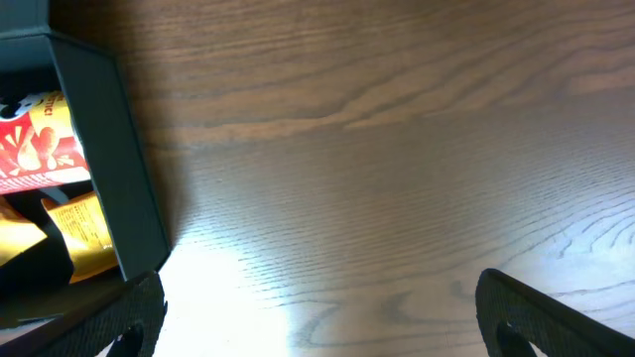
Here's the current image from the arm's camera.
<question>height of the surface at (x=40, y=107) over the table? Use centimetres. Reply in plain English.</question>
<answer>Measured up from the table, the surface at (x=40, y=107) is at 7.0cm.</answer>
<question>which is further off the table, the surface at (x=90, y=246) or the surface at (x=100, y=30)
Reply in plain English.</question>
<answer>The one that's higher is the surface at (x=90, y=246).</answer>
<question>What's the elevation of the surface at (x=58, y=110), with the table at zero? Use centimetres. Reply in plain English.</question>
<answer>The surface at (x=58, y=110) is 7.4cm above the table.</answer>
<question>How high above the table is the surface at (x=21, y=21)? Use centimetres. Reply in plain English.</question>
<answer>Measured up from the table, the surface at (x=21, y=21) is at 8.7cm.</answer>
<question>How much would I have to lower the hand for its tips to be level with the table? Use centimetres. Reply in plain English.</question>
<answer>To bring its tips level with the table, the hand must descend 21.1cm.</answer>
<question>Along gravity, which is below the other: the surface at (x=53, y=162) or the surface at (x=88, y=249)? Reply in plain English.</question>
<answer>The one that's lower is the surface at (x=88, y=249).</answer>
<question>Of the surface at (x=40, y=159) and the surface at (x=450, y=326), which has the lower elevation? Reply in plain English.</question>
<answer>Of the surface at (x=40, y=159) and the surface at (x=450, y=326), the surface at (x=450, y=326) is lower.</answer>
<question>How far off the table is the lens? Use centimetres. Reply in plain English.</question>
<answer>The camera is 29.6cm above the table.</answer>
